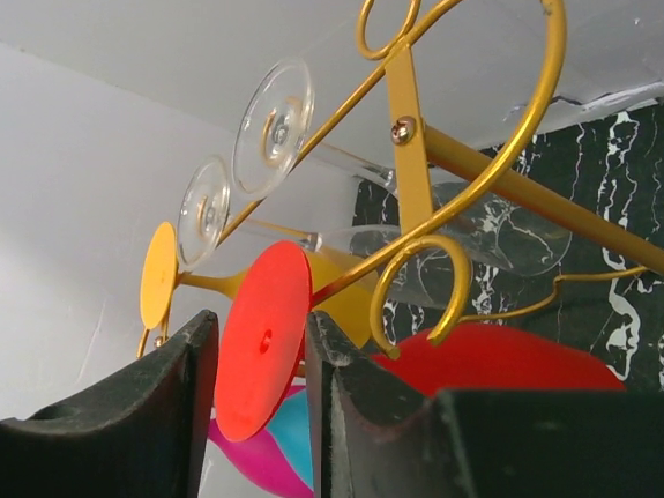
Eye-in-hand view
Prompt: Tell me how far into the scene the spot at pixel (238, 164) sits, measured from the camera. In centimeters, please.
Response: Roughly 25.0 cm

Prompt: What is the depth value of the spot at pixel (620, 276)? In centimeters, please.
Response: Roughly 42.8 cm

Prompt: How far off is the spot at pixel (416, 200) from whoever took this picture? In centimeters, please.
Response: Roughly 14.6 cm

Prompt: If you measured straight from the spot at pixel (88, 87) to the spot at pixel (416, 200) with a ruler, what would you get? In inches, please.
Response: Roughly 23.0 in

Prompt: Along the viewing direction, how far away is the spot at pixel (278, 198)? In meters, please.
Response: Roughly 0.736 m

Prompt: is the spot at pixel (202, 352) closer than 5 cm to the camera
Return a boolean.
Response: False

